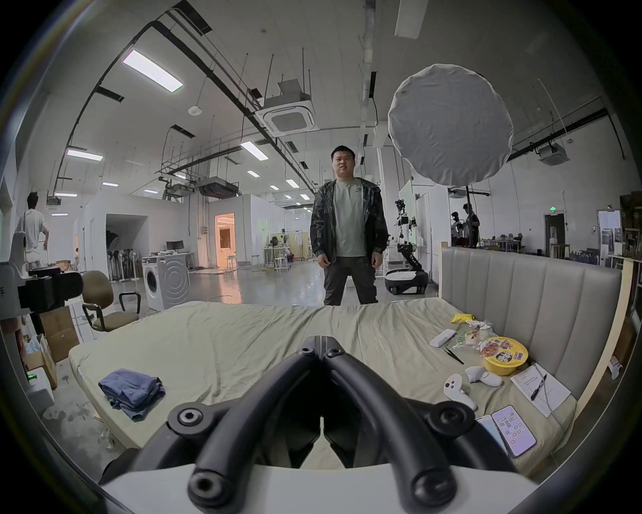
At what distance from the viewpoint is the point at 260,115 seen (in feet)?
8.990

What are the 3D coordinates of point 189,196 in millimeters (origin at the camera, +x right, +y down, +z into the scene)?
(-5659, -2605, 6586)

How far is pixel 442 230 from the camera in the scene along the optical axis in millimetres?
2605

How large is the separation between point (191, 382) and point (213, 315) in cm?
67.1

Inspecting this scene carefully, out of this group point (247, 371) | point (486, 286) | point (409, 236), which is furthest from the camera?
point (409, 236)

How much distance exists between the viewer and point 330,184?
1.425 metres

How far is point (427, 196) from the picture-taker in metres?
3.234

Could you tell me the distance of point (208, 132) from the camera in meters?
5.108

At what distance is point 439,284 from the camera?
1133 millimetres

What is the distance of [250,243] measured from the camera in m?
7.173

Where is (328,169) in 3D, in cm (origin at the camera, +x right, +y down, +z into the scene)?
(32.9, -400.9, 810.0)

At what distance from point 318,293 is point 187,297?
228.8cm

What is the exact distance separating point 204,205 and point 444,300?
878.1 centimetres

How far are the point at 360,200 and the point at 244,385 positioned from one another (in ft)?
4.244

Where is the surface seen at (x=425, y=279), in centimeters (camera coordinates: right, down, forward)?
(164.4, 34.7, 268.8)

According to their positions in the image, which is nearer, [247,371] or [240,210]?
[247,371]

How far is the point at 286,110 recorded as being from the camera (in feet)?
8.862

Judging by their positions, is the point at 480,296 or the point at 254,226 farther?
the point at 254,226

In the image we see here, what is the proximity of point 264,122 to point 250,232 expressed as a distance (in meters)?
4.754

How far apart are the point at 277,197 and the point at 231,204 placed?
6.561 feet

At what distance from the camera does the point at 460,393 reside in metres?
0.322

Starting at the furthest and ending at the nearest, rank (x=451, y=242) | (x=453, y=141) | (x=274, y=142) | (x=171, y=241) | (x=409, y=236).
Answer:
(x=171, y=241) > (x=274, y=142) > (x=409, y=236) > (x=451, y=242) > (x=453, y=141)

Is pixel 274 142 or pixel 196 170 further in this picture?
pixel 196 170
